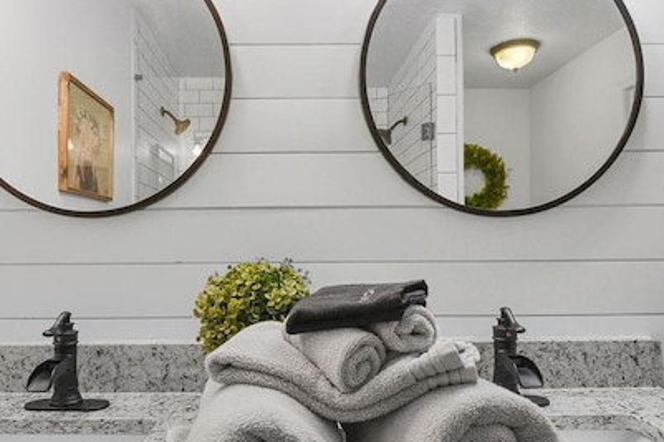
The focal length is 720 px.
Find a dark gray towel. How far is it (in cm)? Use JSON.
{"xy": [355, 305], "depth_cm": 91.3}
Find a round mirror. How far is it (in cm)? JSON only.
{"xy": [88, 73], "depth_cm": 144.7}
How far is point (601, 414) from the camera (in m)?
1.261
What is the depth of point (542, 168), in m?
1.436
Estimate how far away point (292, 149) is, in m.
1.462
